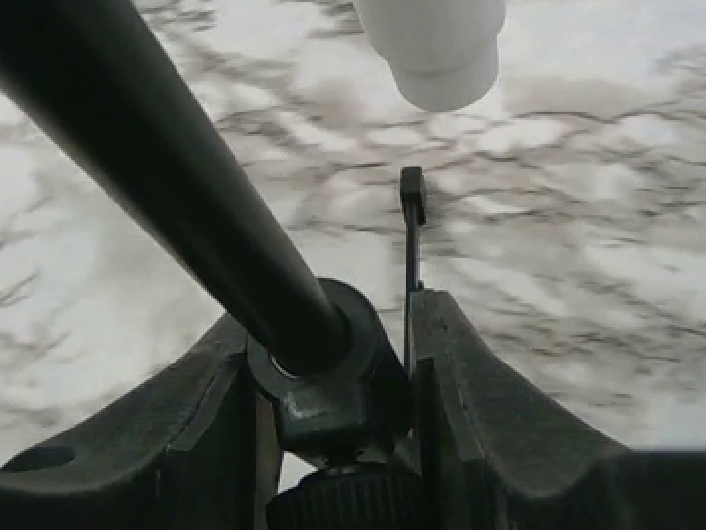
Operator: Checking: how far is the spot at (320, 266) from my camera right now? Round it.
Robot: 29 centimeters
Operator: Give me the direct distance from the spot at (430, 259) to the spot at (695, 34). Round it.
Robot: 14 centimeters
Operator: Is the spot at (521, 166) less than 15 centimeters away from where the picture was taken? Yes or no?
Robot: No
